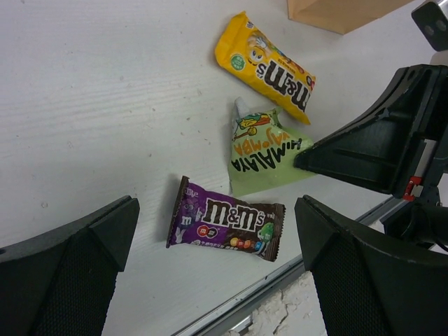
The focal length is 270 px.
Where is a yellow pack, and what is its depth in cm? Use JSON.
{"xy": [245, 52], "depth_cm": 27.5}
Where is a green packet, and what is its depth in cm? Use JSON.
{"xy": [264, 146], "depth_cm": 25.4}
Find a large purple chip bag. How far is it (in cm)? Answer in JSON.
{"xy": [208, 218], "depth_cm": 24.7}
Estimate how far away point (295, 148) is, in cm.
24.7
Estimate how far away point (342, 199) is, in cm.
38.3
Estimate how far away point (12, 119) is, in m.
0.186
